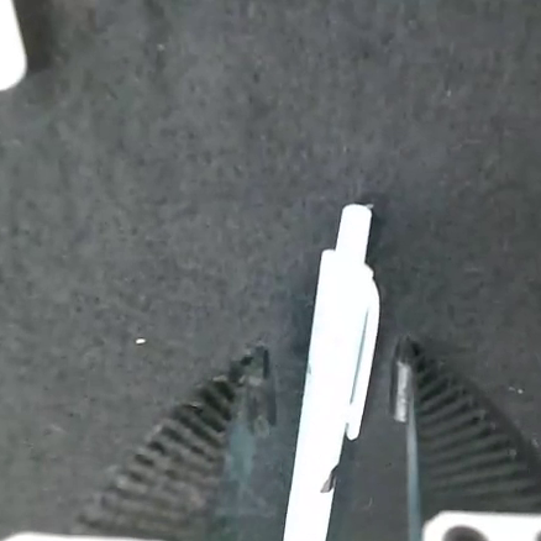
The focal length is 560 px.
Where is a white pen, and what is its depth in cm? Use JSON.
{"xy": [336, 358], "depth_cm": 12.6}
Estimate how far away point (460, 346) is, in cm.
13.0
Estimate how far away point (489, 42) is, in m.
0.100
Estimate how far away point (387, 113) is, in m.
0.106
